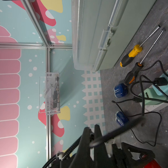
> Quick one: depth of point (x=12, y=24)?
59.5 cm
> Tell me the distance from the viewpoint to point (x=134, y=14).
25.6 cm
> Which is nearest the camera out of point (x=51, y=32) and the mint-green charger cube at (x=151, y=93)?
the mint-green charger cube at (x=151, y=93)
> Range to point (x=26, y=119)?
73.3 cm
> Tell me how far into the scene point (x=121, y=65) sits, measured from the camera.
37.8 cm
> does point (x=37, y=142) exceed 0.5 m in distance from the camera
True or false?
true
